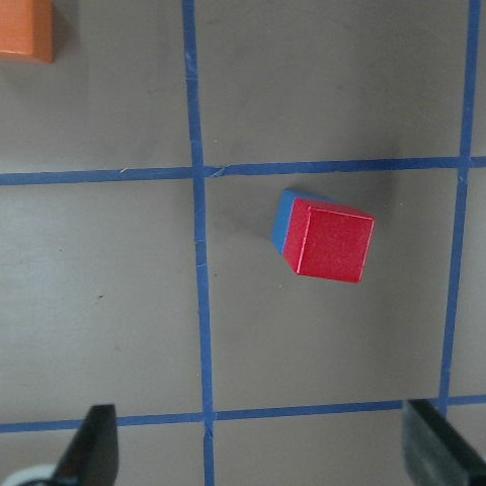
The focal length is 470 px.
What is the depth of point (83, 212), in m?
0.409
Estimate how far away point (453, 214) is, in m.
0.429
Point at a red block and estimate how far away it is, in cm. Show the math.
Pixel: (328, 233)
Endpoints: (288, 233), (367, 249)
Apparent size = sqrt((367 - 288)^2 + (249 - 233)^2) = 81 px
True size ≈ 5.9 cm
Depth = focal length * true size / apparent size = 470 * 5.9 / 81 = 34.2 cm
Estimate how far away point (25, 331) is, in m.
0.431
